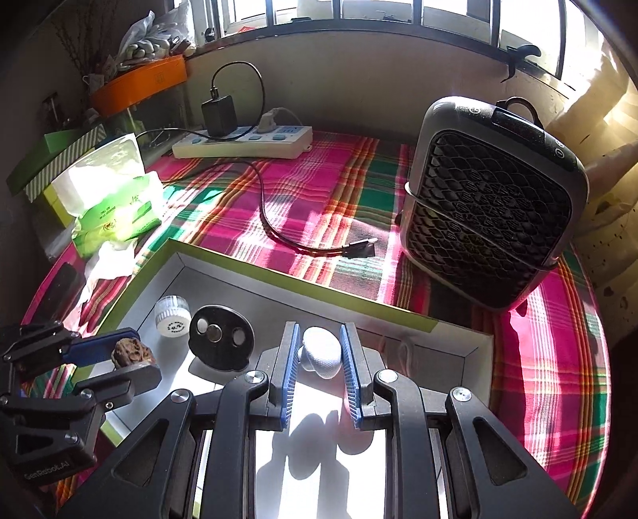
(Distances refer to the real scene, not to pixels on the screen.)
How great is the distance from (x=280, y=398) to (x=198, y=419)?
0.097 feet

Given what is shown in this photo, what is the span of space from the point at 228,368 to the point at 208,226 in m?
0.153

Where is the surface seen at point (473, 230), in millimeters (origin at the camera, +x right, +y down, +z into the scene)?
(93, -22, 124)

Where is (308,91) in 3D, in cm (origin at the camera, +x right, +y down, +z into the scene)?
(-1.7, -34.1, 38.5)

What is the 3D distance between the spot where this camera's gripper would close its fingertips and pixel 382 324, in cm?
4.1

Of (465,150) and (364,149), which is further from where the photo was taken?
(364,149)

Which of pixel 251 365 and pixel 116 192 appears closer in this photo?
pixel 251 365

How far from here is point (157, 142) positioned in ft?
1.431

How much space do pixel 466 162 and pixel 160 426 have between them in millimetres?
176

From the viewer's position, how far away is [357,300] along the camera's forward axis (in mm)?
136

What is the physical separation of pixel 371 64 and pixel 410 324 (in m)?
0.424

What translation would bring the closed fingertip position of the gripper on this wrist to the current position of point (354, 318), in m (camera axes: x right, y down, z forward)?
(0.022, -0.005, 0.021)

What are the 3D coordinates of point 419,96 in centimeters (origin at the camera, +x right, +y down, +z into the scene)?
(17.7, -29.5, 32.0)

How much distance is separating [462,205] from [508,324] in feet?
0.362

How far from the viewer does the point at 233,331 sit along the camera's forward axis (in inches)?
5.53

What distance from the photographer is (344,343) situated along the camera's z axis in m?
0.105

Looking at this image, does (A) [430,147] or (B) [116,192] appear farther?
(B) [116,192]

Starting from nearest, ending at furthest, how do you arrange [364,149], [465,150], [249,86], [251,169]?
1. [465,150]
2. [251,169]
3. [364,149]
4. [249,86]

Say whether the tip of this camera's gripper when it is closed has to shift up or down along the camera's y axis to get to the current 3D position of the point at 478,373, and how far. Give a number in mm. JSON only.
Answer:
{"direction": "down", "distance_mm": 24}

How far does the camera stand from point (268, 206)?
24.7 centimetres

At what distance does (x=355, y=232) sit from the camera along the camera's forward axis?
21.5cm

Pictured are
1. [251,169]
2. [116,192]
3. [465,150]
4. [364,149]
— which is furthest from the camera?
[364,149]

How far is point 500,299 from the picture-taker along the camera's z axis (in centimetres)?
13.4

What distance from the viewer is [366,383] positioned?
0.247 feet

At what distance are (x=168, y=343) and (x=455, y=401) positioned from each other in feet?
0.593

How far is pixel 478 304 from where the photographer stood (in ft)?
0.495

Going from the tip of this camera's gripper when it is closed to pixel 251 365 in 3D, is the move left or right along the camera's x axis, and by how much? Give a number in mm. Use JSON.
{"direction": "left", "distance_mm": 43}
